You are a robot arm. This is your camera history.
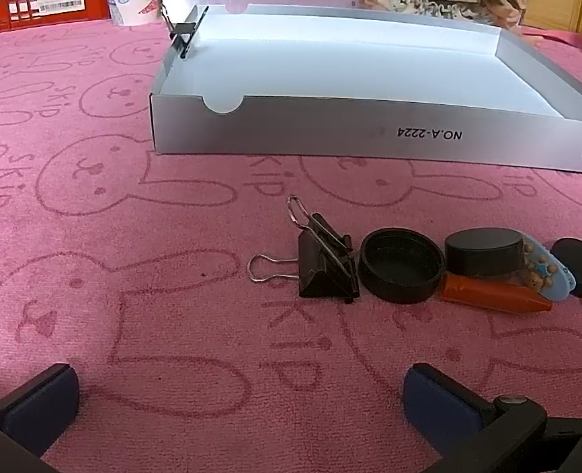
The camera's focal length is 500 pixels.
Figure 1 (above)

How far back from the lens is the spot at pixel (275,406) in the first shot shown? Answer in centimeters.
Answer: 15.2 cm.
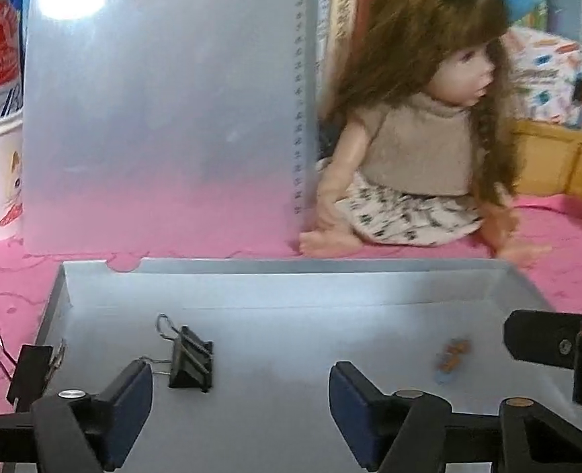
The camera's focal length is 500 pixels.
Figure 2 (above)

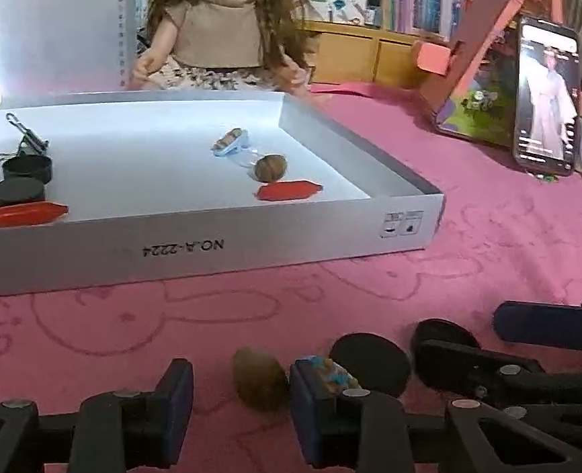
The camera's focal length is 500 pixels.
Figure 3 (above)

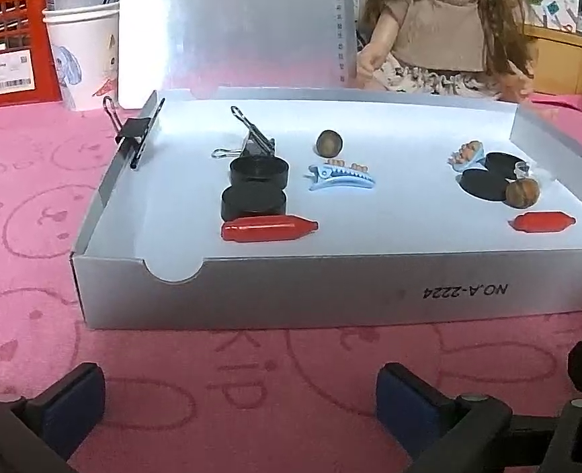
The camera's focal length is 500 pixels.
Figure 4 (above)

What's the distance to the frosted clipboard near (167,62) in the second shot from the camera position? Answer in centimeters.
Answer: 34.7 cm.
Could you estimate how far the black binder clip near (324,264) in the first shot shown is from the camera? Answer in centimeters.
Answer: 18.5 cm.
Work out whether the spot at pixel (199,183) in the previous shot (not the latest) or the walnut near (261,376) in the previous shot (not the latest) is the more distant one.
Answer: The spot at pixel (199,183) in the previous shot (not the latest).
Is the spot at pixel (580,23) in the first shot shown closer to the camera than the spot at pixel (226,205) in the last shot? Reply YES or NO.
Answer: NO.
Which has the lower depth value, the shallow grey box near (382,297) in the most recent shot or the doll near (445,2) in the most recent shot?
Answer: The shallow grey box.
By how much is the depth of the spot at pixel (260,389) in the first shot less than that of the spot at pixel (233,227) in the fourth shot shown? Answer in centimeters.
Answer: 8.0 cm.
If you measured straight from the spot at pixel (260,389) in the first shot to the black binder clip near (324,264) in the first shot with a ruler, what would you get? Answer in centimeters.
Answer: 5.3 cm.
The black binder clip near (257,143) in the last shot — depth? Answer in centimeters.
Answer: 32.3 cm.
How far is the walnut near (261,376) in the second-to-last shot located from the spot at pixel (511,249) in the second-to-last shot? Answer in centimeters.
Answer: 22.5 cm.
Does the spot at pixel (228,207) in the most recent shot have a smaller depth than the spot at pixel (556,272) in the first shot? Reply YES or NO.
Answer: NO.
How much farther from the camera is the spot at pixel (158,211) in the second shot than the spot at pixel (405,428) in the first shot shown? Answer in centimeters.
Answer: 21.0 cm.
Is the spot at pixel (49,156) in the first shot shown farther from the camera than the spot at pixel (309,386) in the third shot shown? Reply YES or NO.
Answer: YES.
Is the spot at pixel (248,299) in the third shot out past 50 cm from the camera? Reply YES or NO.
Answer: NO.
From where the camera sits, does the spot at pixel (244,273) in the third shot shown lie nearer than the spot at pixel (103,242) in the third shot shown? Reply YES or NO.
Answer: NO.
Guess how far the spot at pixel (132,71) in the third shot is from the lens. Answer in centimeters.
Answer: 47.2 cm.
